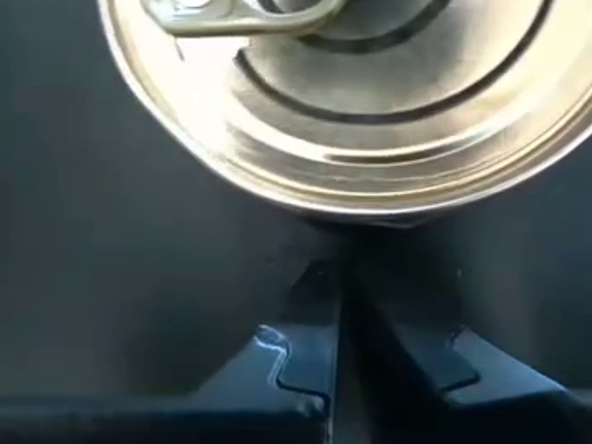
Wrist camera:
Give the depth of the spot at pixel (155,262) relative to the camera. No need to be exact.
12 centimeters
Estimate the depth separation of the spot at pixel (75,335) relative to the spot at pixel (420,88). No need to be exact.
3 centimeters
Depth to the spot at pixel (541,204), please. No need to be exact.
11 centimeters
Compute the depth of the spot at pixel (10,121) in camera coordinates. No need to be exact.
13 centimeters
How long would a straight line from the spot at pixel (155,262) to the spot at pixel (4,287) be? No need to be exact.
4 centimeters
